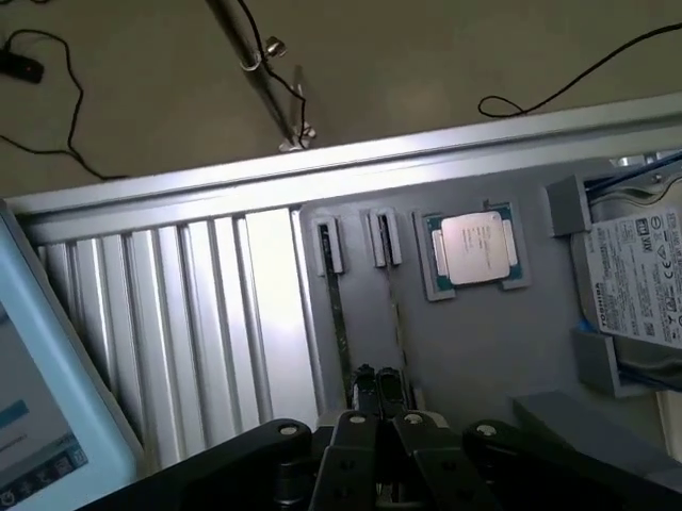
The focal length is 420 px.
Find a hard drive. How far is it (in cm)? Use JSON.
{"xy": [640, 277], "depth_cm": 19.8}
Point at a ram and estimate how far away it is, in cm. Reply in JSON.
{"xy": [340, 318], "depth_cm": 26.5}
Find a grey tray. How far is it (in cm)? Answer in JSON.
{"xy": [469, 351], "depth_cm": 26.6}
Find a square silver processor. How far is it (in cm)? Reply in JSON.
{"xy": [476, 246], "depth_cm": 25.6}
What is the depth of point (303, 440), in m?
0.10
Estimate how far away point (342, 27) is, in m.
1.18
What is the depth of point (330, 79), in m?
1.17
